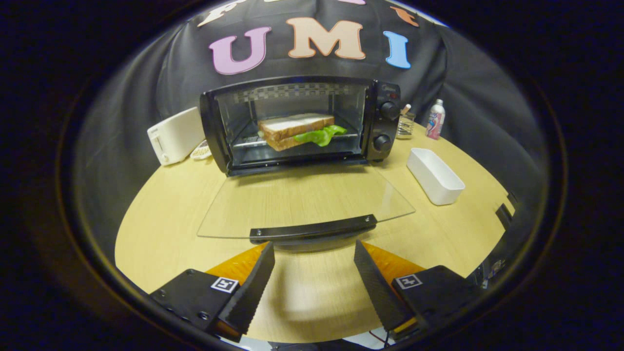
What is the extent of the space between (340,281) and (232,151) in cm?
29.2

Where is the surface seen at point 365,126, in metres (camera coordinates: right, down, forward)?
(0.089, -0.112, 0.260)

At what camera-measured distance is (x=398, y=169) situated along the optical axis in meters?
0.32

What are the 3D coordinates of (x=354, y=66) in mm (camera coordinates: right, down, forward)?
(177, -607, 524)

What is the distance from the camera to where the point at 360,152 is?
293mm

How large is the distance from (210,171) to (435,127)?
76.0 centimetres

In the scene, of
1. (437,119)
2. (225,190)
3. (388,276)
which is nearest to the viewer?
(388,276)

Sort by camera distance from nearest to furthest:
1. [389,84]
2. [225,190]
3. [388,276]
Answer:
[388,276] < [389,84] < [225,190]

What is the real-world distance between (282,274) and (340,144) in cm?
26.7

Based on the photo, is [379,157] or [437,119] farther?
[437,119]

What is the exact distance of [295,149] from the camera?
0.29 meters

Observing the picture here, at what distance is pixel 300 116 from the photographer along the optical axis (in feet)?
0.86

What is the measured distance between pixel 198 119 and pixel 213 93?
0.37 m

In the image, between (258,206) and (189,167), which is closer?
(258,206)

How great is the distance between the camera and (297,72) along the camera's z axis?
1.724ft

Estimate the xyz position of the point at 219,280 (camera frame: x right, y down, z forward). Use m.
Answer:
(-0.055, 0.065, 0.062)

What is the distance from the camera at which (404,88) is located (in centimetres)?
61.8

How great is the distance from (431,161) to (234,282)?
1.323ft

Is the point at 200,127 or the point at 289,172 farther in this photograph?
the point at 200,127

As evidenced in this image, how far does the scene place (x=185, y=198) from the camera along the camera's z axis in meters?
0.25

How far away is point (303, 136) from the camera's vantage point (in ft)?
0.77

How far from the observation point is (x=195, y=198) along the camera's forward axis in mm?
249

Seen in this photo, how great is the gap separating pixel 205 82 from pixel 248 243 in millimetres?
789
